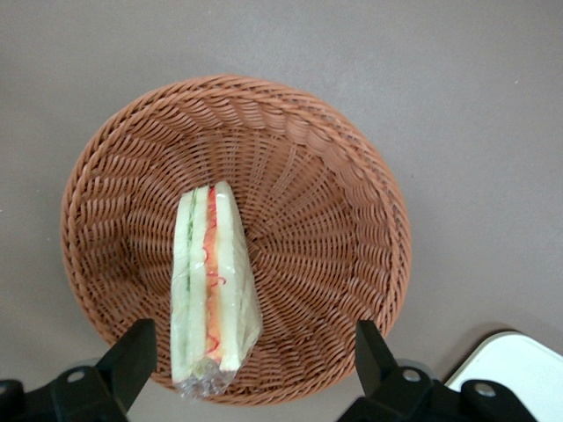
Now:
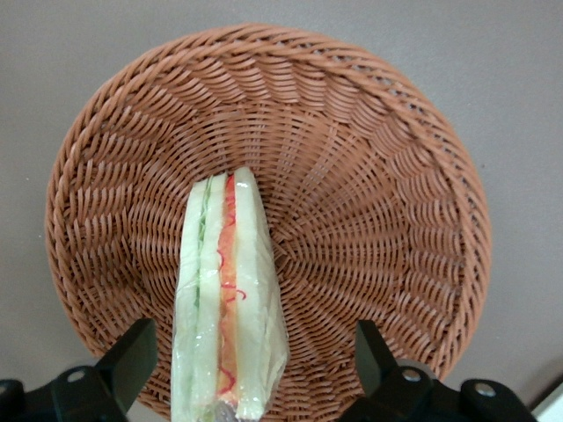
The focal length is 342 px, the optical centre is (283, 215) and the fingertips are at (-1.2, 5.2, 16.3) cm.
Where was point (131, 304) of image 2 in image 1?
[131, 294]
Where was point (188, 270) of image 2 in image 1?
[180, 263]
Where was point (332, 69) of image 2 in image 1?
[287, 110]
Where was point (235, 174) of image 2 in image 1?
[215, 187]
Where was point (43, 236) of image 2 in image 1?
[55, 239]
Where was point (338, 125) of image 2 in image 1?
[296, 146]
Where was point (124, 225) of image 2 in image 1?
[123, 228]
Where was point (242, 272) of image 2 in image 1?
[222, 263]
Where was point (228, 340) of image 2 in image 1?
[213, 314]
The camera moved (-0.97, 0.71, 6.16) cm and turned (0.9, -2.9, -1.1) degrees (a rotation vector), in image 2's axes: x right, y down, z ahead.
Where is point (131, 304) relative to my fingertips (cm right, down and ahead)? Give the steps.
In image 1: (131, 294)
Lens distortion: small
Corrected for the turn = (131, 294) rotated by (-0.9, 2.9, 1.1) degrees = (149, 295)
Parallax in x = 149 − 131 = 18 px
Pixels from centre = 149 − 283 = -134 px
Depth = (focal length × move right − pixels from centre × move ahead) ÷ parallax = (342 × (-0.97) − (-134) × 6.16) ÷ 18 = (-331.74 − (-825.44)) ÷ 18 = 493.7 ÷ 18 = 27.4 cm
Right of the camera = (x − centre x) × depth ÷ focal length = (131 − 283) × 27.4 ÷ 342 = -12.2 cm
Down from the camera = (y − centre y) × depth ÷ focal length = (304 − 215) × 27.4 ÷ 342 = 7.1 cm
Offset = (right, down, depth) − fingertips = (-12.2, 7.1, 27.4) − (-1.2, 5.2, 16.3) = (-11.0, 1.9, 11.1) cm
Between the fingers? no
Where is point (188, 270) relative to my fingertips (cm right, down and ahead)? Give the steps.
In image 1: (180, 263)
Lens distortion: small
Corrected for the turn = (180, 263) rotated by (-0.9, 2.9, 1.1) degrees = (197, 266)
Parallax in x = 197 − 188 = 9 px, too small to triangulate
Estimated depth ≈ 20.4 cm
Right of the camera = (x − centre x) × depth ÷ focal length = (188 − 283) × 20.4 ÷ 342 = -5.7 cm
Down from the camera = (y − centre y) × depth ÷ focal length = (270 − 215) × 20.4 ÷ 342 = 3.3 cm
Offset = (right, down, depth) − fingertips = (-5.7, 3.3, 20.4) − (-1.2, 5.2, 16.3) = (-4.5, -1.9, 4.1) cm
Between the fingers? no
